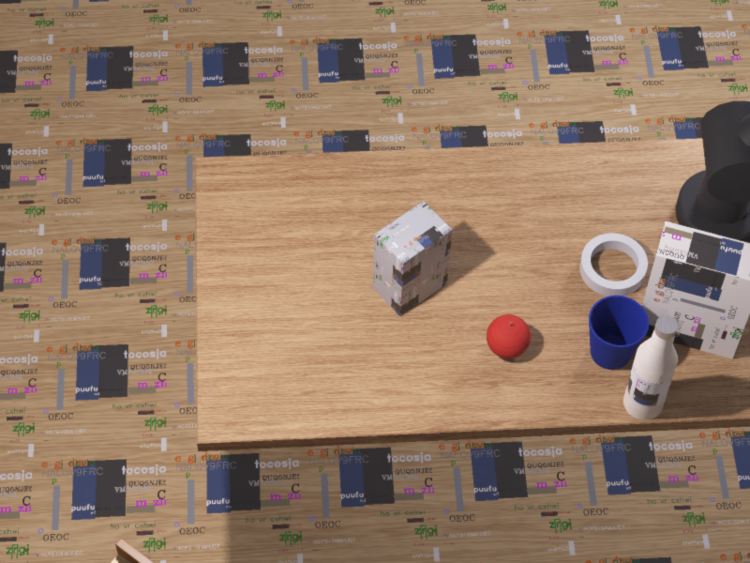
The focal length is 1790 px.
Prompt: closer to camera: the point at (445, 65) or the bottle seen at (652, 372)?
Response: bottle seen at (652, 372)

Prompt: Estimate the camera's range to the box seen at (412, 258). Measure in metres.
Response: 2.64

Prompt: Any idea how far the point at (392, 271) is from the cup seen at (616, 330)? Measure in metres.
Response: 0.36

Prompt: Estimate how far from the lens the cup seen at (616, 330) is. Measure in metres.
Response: 2.74

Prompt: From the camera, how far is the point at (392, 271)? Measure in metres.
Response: 2.69

